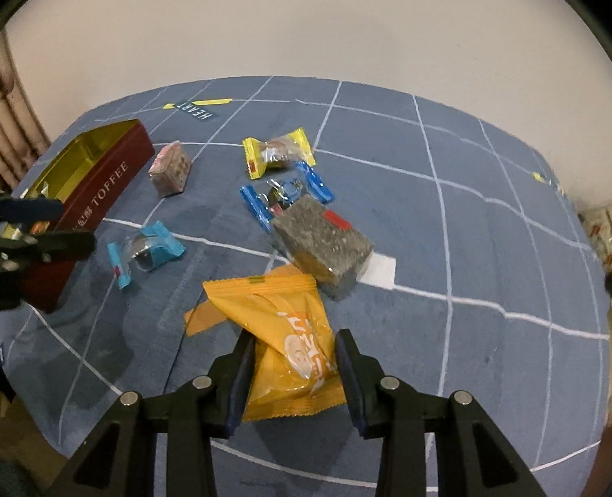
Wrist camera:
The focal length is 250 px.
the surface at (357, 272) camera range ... 149mm
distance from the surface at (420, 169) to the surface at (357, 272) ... 150mm
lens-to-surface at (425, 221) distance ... 189mm
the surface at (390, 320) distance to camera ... 144mm
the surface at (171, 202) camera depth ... 202mm
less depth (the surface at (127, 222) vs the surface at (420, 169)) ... The surface at (127, 222)
